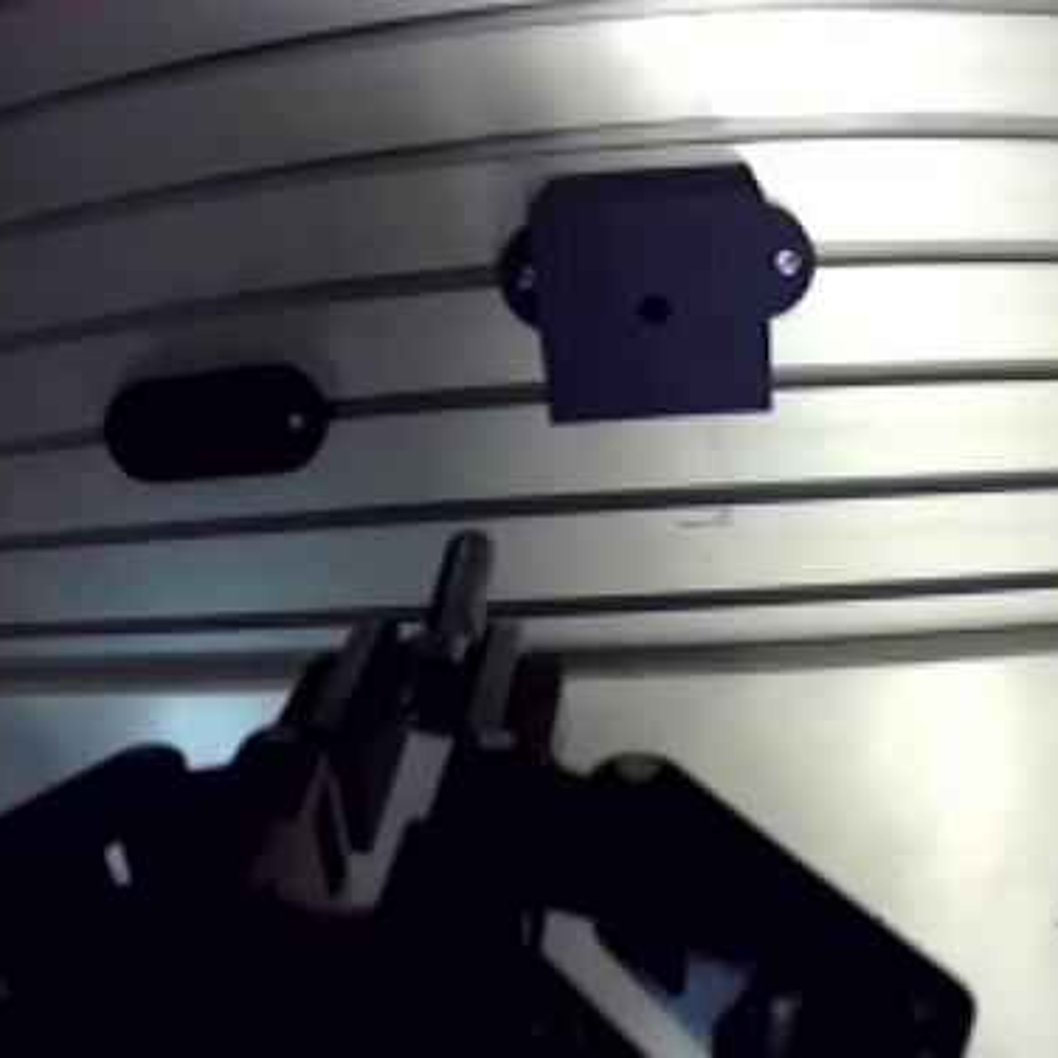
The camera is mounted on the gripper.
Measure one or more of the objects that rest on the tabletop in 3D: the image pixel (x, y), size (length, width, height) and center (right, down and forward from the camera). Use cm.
black oval plastic part: [249, 420]; [10.2, 4.1, 2.5]; [-13.2, -4.5, 44.0] cm

